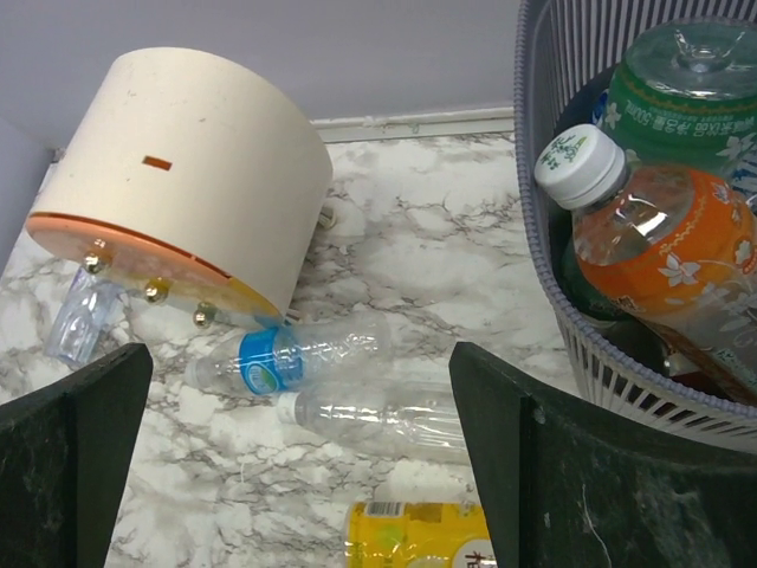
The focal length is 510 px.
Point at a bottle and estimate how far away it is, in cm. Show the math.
Pixel: (263, 361)
Edges: (185, 376), (390, 339)
Size in pixels = √((390 - 185)² + (376 - 339)²) = 208 px
Actual size ≈ 21.9 cm
Depth = focal length · actual size / size in pixels = 510 · 21.9 / 208 = 53.7 cm
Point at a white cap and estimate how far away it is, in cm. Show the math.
Pixel: (583, 162)
Edges: (553, 140), (606, 193)
Size in pixels = √((606 - 553)² + (193 - 140)²) = 75 px
Actual size ≈ 3.0 cm
Depth = focal length · actual size / size in pixels = 510 · 3.0 / 75 = 20.4 cm
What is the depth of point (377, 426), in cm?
48.7
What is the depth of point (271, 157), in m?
0.429
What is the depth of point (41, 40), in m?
0.641
